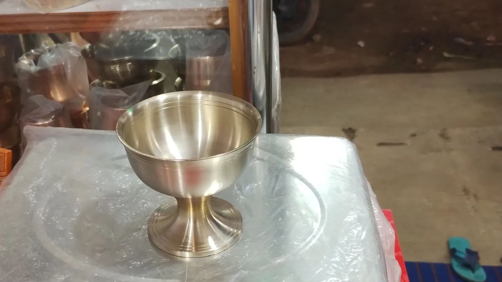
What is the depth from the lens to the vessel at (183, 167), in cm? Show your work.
Opposite edges: (188, 91), (188, 258)
Physical span parallel to the image plane ≈ 12.6 cm
Span in pixels = 258 − 91 = 167 px
Focal length ≈ 630 px
Distance from the camera = focal length × physical span / span in pixels = 630 × 12.6 / 167 = 47.5 cm
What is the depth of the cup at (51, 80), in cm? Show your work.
Opposite edges: (16, 73), (87, 74)
Physical span parallel to the image plane ≈ 10.6 cm
Span in pixels = √((87 − 16)² + (74 − 73)²) = 71 px
Distance from the camera = focal length × physical span / span in pixels = 630 × 10.6 / 71 = 94.1 cm
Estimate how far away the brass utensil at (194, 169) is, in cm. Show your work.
Opposite edges: (188, 91), (188, 258)
Physical span parallel to the image plane ≈ 12.5 cm
Span in pixels = 258 − 91 = 167 px
Distance from the camera = focal length × physical span / span in pixels = 630 × 12.5 / 167 = 47.2 cm
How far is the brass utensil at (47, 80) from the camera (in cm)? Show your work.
Opposite edges: (17, 76), (87, 76)
Physical span parallel to the image plane ≈ 10.5 cm
Span in pixels = 87 − 17 = 70 px
Distance from the camera = focal length × physical span / span in pixels = 630 × 10.5 / 70 = 94.5 cm
